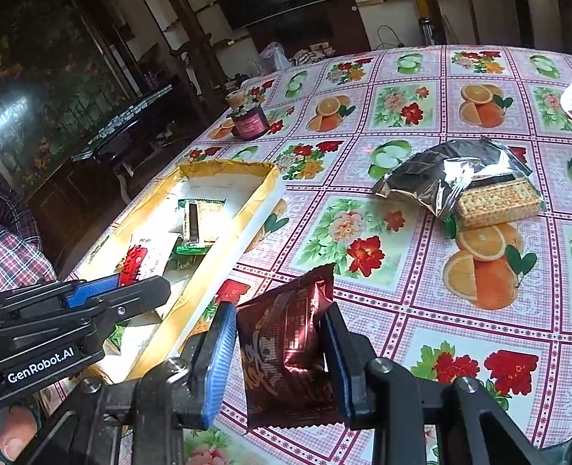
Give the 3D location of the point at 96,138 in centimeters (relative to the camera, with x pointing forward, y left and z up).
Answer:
(172.4, 136.1, 68.1)

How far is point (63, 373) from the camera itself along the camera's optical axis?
8.0cm

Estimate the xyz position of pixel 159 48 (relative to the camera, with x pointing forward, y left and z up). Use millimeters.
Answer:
(2669, 1436, 2115)

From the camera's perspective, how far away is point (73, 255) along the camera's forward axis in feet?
7.41

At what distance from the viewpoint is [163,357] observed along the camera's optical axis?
22.0 centimetres

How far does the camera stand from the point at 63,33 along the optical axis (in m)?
1.89

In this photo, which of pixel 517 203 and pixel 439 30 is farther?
pixel 439 30

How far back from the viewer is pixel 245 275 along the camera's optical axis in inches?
10.94

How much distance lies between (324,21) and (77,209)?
2861 mm

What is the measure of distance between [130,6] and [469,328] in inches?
153.46

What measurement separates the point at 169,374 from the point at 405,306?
177 millimetres

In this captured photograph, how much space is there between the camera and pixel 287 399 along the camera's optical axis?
0.09 meters

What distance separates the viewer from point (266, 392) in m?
0.10

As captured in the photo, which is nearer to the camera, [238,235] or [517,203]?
[517,203]

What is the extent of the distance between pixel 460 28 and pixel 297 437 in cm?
238.5

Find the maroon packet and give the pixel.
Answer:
(291,350)

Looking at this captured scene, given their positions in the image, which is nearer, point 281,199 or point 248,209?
point 248,209

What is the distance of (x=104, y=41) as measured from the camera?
2.35m
